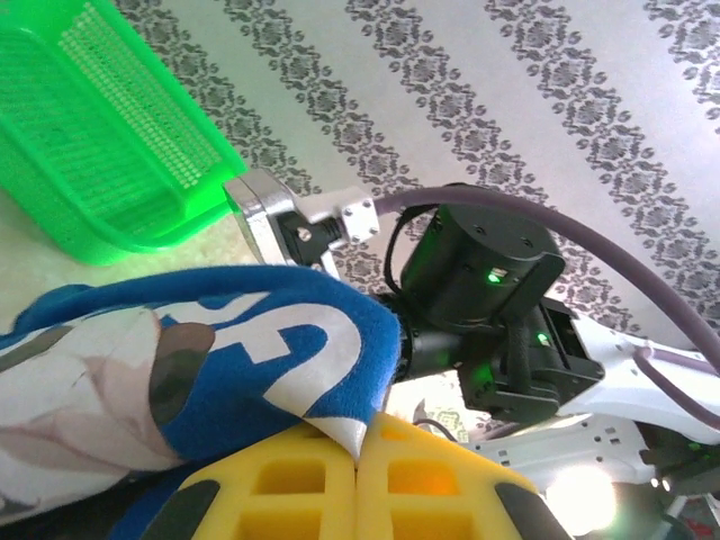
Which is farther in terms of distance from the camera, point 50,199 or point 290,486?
point 50,199

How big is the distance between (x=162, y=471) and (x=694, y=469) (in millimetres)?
461

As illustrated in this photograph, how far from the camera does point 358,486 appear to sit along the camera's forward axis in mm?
63

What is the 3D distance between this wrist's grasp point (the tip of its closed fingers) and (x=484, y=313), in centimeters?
16.1

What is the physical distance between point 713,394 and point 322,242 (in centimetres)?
33.5

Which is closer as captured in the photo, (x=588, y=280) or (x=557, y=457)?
(x=557, y=457)

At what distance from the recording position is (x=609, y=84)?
54.9cm

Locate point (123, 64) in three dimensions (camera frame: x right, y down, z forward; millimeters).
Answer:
(-293, -267, 559)

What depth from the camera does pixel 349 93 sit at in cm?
63.3

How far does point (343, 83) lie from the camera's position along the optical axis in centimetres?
62.8

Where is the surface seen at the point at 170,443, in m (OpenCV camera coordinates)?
(-0.037, 0.034, 0.088)

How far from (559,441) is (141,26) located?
0.787m

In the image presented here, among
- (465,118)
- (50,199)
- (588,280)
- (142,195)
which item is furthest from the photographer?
(588,280)

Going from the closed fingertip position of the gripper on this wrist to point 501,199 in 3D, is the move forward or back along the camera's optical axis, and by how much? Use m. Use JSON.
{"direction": "forward", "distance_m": 0.132}

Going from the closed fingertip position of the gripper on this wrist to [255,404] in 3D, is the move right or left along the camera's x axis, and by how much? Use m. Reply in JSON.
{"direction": "left", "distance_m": 0.019}

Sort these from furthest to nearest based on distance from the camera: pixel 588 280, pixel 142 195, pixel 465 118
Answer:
pixel 588 280, pixel 465 118, pixel 142 195

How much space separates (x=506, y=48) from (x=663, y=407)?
0.452 metres

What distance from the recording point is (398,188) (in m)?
0.678

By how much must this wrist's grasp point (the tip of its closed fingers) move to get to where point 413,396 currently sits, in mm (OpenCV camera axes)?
(103, 174, 657)

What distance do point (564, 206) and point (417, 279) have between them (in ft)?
1.584

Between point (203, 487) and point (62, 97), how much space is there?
0.629 meters

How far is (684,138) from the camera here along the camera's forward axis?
555 mm

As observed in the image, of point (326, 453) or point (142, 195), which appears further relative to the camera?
point (142, 195)

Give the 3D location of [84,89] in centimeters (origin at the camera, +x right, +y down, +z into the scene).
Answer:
(-34.7, -23.9, 56.8)

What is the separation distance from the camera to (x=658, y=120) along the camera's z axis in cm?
55.3

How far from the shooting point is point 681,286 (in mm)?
638

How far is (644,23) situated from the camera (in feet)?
1.681
